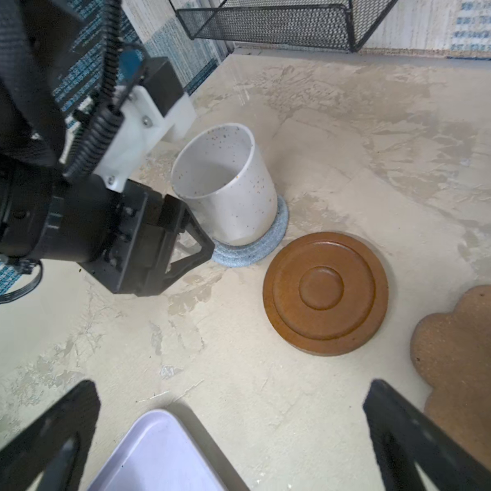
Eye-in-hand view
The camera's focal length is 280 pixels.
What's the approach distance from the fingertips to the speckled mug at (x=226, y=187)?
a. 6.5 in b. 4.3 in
a
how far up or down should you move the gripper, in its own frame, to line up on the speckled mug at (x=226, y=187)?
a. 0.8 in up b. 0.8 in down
a
